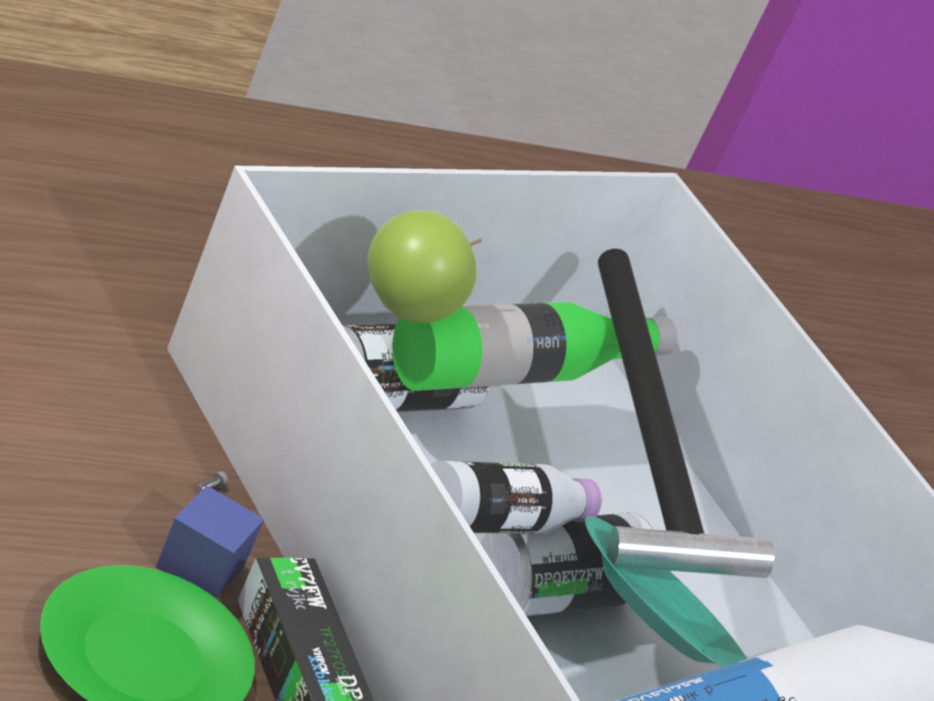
### Looking at this photo, what's the depth of the plate at (145, 639) (meters)? Roughly is fine. Number only.
1.6

### what's the real distance the plate at (145, 639) to the bottle at (512, 345)
(in meters) Roughly is fine. Number only.
0.4

### Please report the distance between the lens and the bolt at (215, 481). (in meters) Roughly is fine. Number only.
1.7

